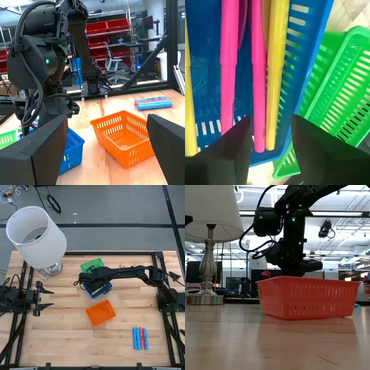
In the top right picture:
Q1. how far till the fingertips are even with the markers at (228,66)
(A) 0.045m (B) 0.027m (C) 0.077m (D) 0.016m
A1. D

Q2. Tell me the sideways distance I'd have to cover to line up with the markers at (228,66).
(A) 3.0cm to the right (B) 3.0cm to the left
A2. B

